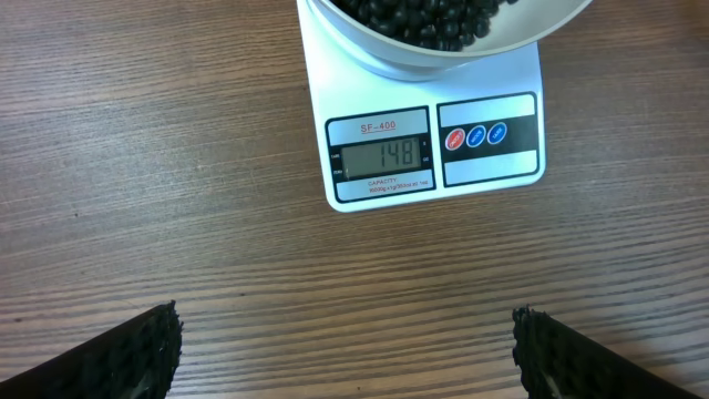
With 68 mm more along my pointing direction, would I still be short of the scale at x=494, y=166? Format: JSON
Answer:
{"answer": true}
Up or down, in the image from the gripper's camera, to point the fingers at the bowl at x=421, y=50? Format: JSON
Answer:
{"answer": "up"}
Which way is the scale at x=494, y=166 from the gripper, left or right? Format: JSON
Answer:
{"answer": "right"}
Where does the bowl at x=421, y=50 sit laterally compared with the fingertips, in mm? Format: JSON Count right as positive.
Answer:
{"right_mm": 28}
